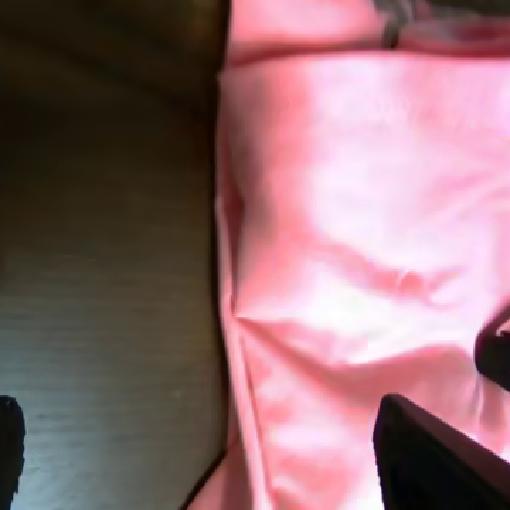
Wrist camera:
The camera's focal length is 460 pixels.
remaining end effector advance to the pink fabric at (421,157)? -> 0.082 meters.
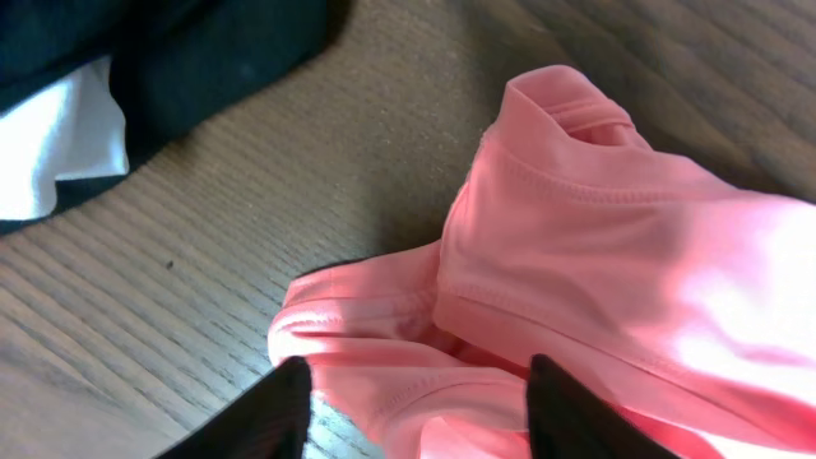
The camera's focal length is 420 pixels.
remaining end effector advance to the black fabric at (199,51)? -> 0.061 meters.
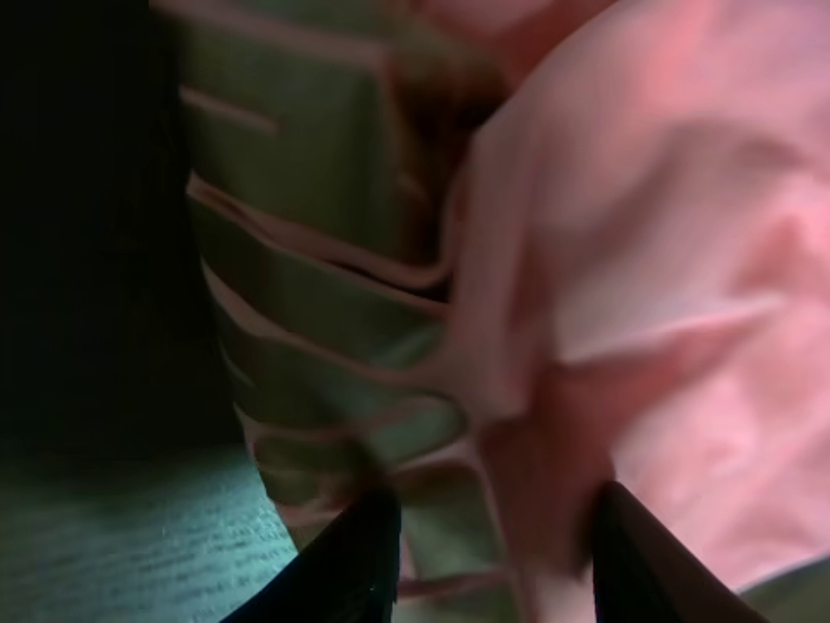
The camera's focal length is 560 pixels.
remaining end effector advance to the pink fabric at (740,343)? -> 0.038 meters.
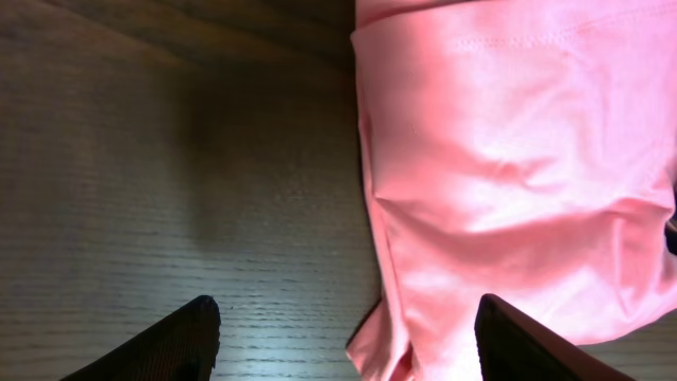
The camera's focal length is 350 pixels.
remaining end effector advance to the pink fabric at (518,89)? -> 0.087 meters.
